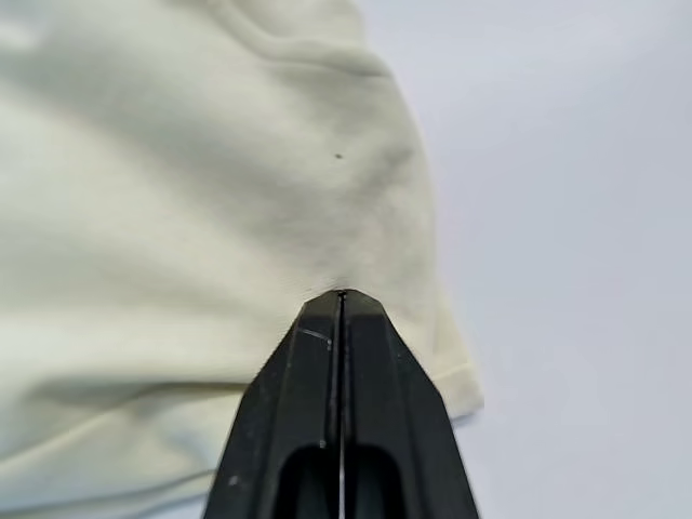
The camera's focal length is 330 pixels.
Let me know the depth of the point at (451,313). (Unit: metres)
approx. 0.103 metres
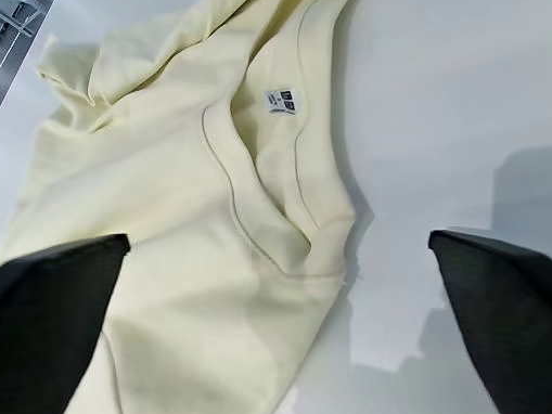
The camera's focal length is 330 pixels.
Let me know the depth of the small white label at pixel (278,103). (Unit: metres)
approx. 0.167 metres
